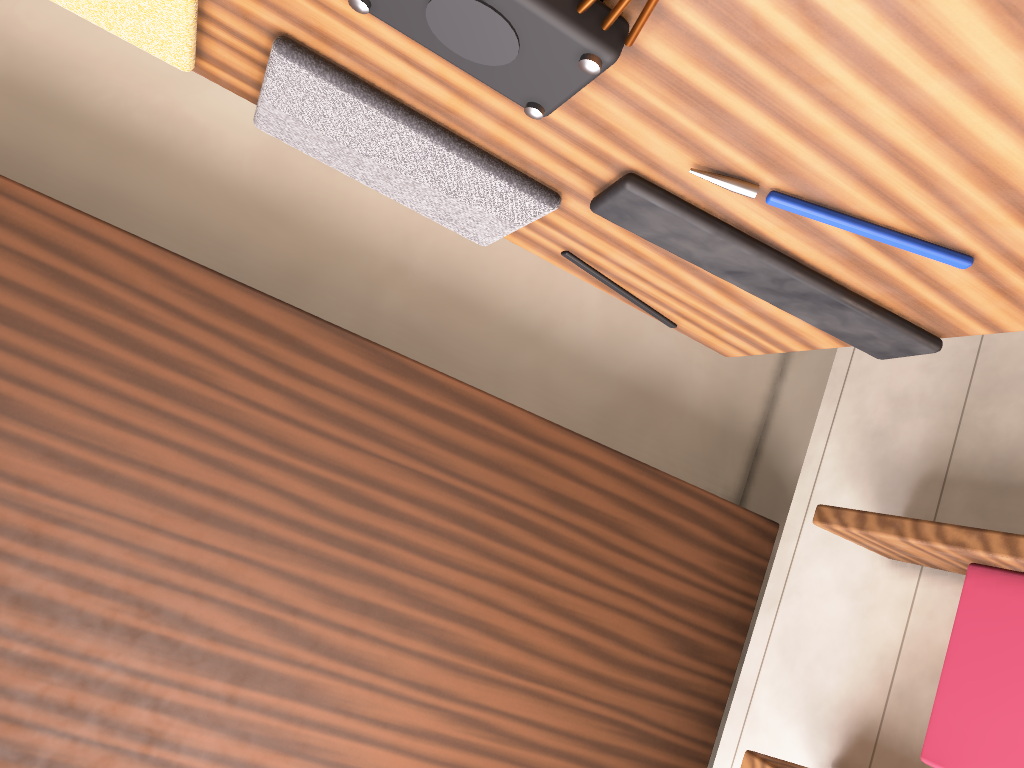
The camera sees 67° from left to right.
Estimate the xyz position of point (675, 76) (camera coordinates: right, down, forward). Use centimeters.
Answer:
(12.0, -22.6, 56.4)

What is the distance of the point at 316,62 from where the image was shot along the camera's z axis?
2.341 ft

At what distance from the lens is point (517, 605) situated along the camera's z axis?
1.603 meters

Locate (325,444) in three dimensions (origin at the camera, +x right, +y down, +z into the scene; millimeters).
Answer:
(-354, 115, 1455)

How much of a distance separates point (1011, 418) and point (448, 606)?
1092mm

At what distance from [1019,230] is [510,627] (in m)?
1.246

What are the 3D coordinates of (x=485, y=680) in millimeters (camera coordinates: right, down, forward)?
(-54, 607, 1570)

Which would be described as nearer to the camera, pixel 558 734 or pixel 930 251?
pixel 930 251

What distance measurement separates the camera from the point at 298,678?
4.670 ft

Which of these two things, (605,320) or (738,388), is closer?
(605,320)

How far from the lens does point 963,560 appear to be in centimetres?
117.3

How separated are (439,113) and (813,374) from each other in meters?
1.767

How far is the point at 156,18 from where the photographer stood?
0.725m

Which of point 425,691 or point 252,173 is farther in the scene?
point 252,173

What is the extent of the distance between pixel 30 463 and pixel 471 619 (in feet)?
2.775

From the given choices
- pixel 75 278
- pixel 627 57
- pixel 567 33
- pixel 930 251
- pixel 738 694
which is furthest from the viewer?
pixel 738 694

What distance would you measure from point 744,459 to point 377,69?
1.851m

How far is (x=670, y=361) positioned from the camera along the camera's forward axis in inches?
86.28

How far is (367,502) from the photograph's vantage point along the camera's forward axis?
1.484m

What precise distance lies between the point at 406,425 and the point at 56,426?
1.971 ft

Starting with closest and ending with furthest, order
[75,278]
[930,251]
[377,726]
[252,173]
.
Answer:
[930,251] → [75,278] → [377,726] → [252,173]

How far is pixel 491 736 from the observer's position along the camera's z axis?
1572mm

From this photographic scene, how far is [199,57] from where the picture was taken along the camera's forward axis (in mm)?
818
